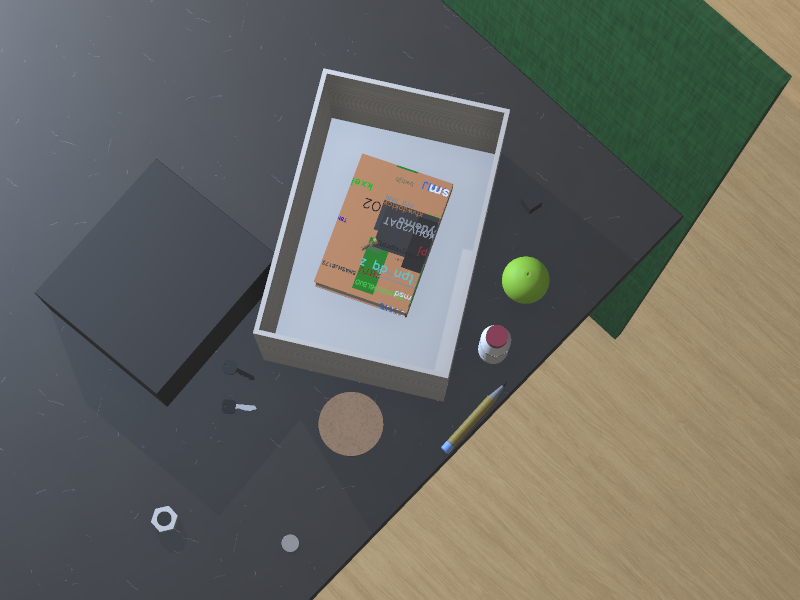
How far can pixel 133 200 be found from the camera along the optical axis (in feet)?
6.747

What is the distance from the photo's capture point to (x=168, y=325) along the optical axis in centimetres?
201.3

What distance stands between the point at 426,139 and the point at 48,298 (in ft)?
1.928

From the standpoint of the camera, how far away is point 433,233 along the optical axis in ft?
6.942

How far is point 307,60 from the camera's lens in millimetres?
2212

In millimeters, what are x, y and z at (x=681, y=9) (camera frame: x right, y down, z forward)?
(333, -343, 1759)

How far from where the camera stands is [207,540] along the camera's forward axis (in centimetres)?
203.9

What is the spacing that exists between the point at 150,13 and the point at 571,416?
4.030ft

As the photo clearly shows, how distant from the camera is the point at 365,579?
289.7 centimetres

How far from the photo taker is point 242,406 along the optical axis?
6.829 feet

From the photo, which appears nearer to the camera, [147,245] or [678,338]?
[147,245]

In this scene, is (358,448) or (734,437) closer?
(358,448)

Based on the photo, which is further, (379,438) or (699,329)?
(699,329)

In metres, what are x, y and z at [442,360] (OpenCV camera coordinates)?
(0.060, 0.085, 2.099)

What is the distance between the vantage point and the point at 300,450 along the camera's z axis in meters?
2.070

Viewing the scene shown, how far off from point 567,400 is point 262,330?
1148mm

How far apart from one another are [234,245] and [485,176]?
1.270 feet
